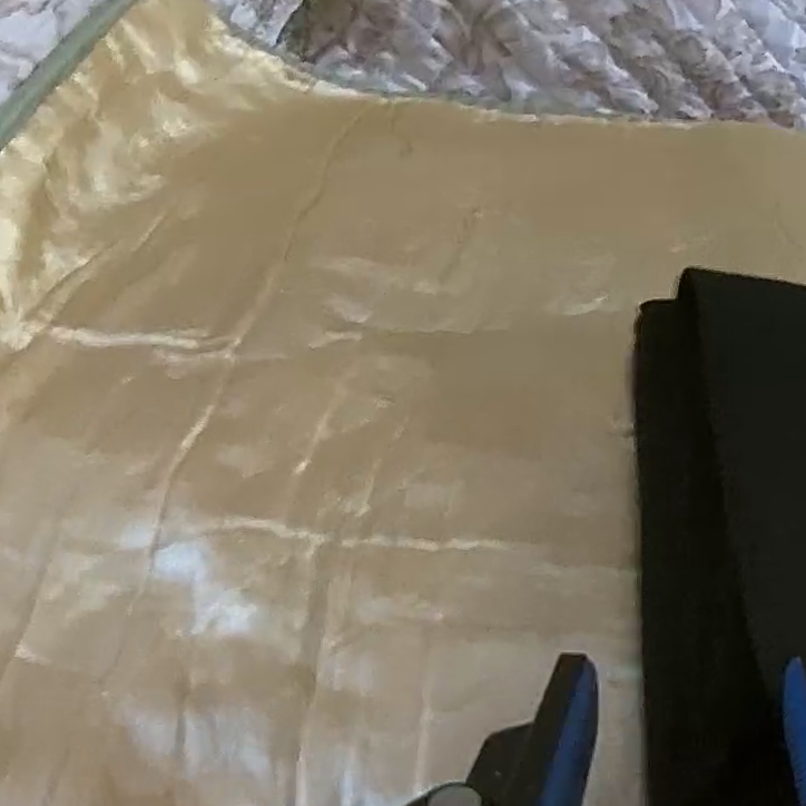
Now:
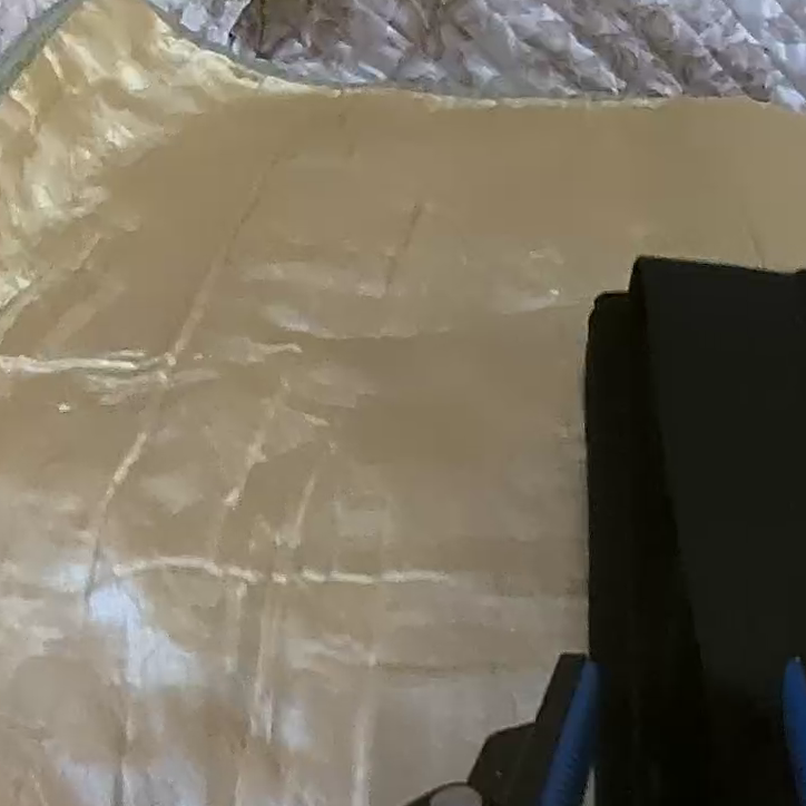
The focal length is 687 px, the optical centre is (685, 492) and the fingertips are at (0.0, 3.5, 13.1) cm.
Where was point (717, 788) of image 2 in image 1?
[759, 737]
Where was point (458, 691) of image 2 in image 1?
[520, 649]
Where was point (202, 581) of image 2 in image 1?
[271, 542]
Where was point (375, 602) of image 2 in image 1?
[442, 567]
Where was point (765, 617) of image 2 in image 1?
[803, 588]
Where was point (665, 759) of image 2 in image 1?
[712, 711]
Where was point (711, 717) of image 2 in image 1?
[761, 676]
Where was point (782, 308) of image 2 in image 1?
out of view
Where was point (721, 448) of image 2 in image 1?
[764, 441]
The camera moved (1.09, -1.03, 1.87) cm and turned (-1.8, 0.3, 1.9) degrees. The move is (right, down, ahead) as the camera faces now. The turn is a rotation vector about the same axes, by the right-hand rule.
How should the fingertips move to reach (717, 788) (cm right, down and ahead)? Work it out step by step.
Same point in image 1: (759, 737)
Lens distortion: too large to triangulate
Depth ≈ 12.6 cm
Right of the camera ≈ 0.6 cm
Down from the camera ≈ 5.8 cm
From the fingertips = (right, down, depth) − fingertips = (0.6, 5.8, 12.6) − (0.0, 3.5, 13.1) = (0.6, 2.3, -0.5) cm
If I closed now, would that point be between the fingertips? no
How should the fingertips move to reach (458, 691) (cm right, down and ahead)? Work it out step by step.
Same point in image 1: (520, 649)
Lens distortion: too large to triangulate
Depth ≈ 14.4 cm
Right of the camera ≈ -5.1 cm
Down from the camera ≈ 4.5 cm
From the fingertips = (right, down, depth) − fingertips = (-5.1, 4.5, 14.4) − (0.0, 3.5, 13.1) = (-5.1, 1.0, 1.3) cm
If I closed now, would that point be between the fingertips? no
